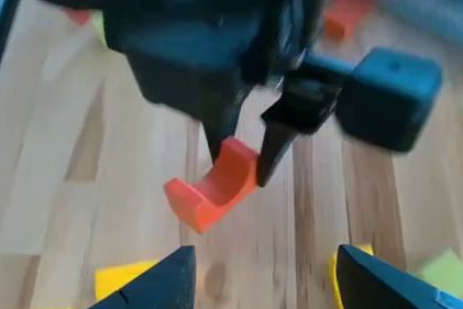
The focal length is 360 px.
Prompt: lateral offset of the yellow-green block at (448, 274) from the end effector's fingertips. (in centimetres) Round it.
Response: right: 14 cm

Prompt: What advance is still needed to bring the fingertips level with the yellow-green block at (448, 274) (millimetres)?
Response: 124 mm

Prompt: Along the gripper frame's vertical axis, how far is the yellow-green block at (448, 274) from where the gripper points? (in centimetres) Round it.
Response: down: 8 cm

